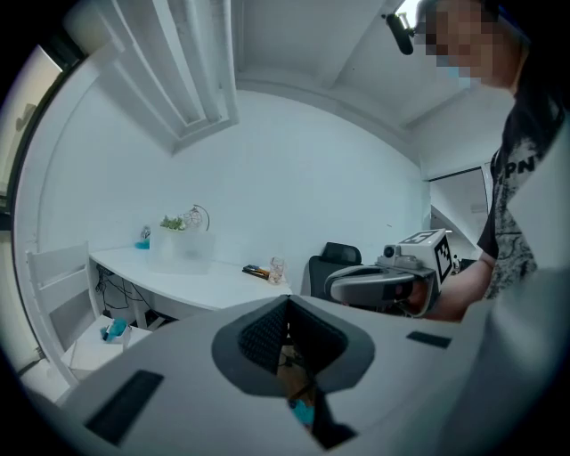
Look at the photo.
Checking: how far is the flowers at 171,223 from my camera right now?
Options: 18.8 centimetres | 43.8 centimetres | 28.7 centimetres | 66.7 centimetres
66.7 centimetres
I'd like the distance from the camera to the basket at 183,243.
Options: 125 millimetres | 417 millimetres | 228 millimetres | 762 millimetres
762 millimetres
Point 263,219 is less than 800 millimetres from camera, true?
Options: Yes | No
No
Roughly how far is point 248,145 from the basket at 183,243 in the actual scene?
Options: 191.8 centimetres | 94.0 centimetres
94.0 centimetres
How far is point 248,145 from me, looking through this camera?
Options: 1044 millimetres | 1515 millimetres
1044 millimetres
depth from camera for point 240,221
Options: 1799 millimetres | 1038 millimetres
1038 millimetres
